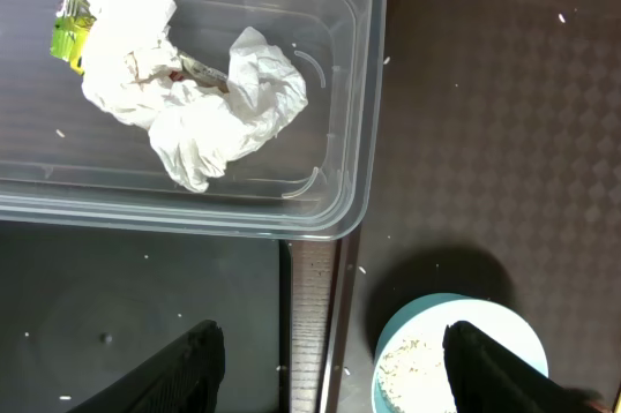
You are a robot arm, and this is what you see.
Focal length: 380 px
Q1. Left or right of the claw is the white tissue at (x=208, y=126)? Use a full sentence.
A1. The lateral correction needed for the white tissue at (x=208, y=126) is to the left.

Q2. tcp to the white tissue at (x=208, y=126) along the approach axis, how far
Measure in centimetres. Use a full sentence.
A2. The fingertips would draw even with the white tissue at (x=208, y=126) after a forward move of 12.7 cm.

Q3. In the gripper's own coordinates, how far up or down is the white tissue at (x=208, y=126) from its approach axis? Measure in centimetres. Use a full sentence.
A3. In the gripper's frame, the vertical correction needed to align with the white tissue at (x=208, y=126) is 2.4 cm up.

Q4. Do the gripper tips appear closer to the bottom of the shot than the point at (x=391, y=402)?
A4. No.

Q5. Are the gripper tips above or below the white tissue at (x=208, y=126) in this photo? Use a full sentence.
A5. In the photo, the gripper tips are below the white tissue at (x=208, y=126).

